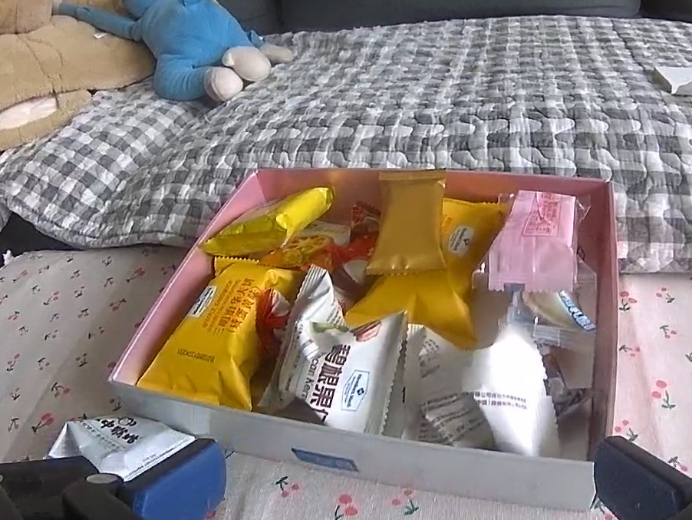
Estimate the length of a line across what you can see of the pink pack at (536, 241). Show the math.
True size ≈ 3.8 cm
Opposite edges: (494, 240), (574, 243)
Size in pixels = √((574 − 494)² + (243 − 240)²) = 80 px
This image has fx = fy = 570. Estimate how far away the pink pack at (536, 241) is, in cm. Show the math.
Distance = focal length × true size ÷ size in pixels = 570 × 3.8 ÷ 80 = 27.1 cm
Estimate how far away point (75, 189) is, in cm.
50.8
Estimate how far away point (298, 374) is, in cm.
26.0
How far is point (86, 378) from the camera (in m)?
0.354
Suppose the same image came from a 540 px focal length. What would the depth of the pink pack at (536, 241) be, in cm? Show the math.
Distance = focal length × true size ÷ size in pixels = 540 × 3.8 ÷ 80 = 25.6 cm
